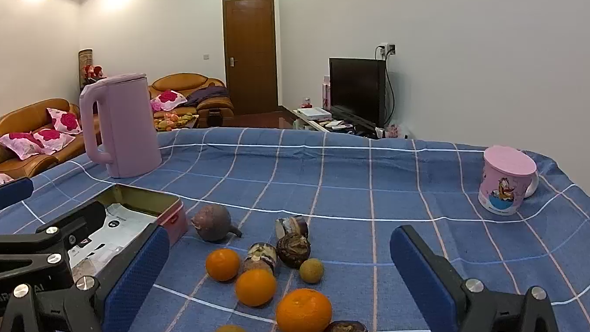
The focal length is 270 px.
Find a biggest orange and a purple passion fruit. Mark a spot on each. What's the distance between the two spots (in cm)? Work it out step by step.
Biggest orange: pixel (303, 312), depth ≈ 18.2 cm
Purple passion fruit: pixel (212, 223), depth ≈ 30.6 cm
Gap across the image ≈ 10.7 cm
Depth gap = 30.6 - 18.2 = 12.4 cm
Straight-line distance = √(gap across the image² + depth gap²) = √(10.7² + 12.4²) = 16.4 cm
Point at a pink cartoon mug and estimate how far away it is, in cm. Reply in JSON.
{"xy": [505, 179], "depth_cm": 29.3}
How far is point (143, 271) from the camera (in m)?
0.080
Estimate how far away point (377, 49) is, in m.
1.754
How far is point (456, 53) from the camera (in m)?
1.066
